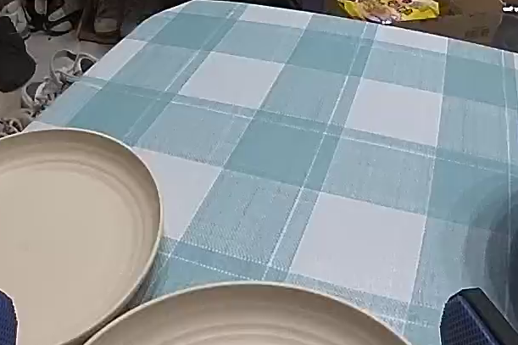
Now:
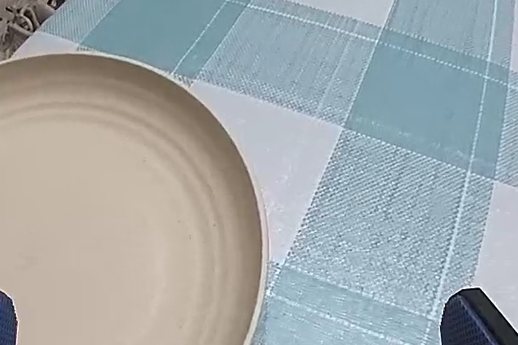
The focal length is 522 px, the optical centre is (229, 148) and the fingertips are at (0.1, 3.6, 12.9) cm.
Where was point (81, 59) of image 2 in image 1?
[64, 133]
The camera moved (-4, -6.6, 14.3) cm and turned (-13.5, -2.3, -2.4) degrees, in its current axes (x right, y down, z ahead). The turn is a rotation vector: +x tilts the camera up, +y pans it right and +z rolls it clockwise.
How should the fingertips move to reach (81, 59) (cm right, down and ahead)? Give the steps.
In image 1: (64, 133)
Lens distortion: small
Without the rotation = (64, 133) rotated by (13.5, 2.3, 2.4) degrees = (85, 1)
Shift in y = 1 - 59 = -58 px
Pixels from centre = 1 - 148 = -147 px
Depth = (focal length · move down - pixels from centre · move ahead) / shift = (522 · (-6.6) - (-147) · 14.3) / (-58) = (-3445.2 - (-2102.1)) / (-58) = -1343.1 / (-58) = 23.2 cm
Right of the camera ≈ -6.8 cm
Down from the camera ≈ -4.1 cm
Offset = (right, down, depth) - fingertips = (-6.8, -4.1, 23.2) - (0.1, 3.6, 12.9) = (-6.9, -7.7, 10.3) cm
Would the fingertips close on that exact spot? no
